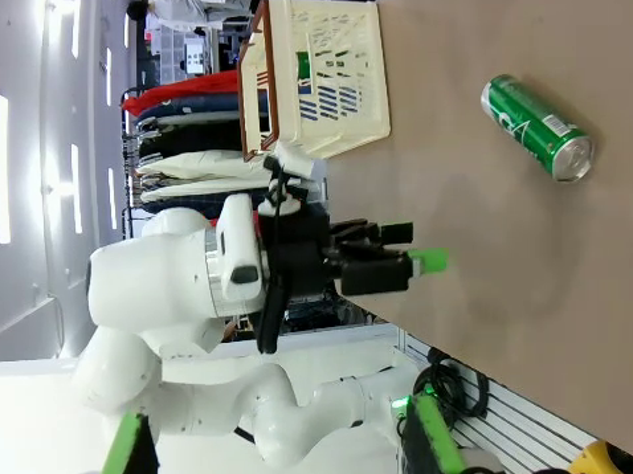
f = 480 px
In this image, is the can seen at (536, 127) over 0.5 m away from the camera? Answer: no
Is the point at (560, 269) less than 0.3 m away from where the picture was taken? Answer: no
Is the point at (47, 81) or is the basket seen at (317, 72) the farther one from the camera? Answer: the point at (47, 81)
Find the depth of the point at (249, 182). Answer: 1.995 m
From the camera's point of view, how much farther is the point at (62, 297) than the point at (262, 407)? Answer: 3.409 m
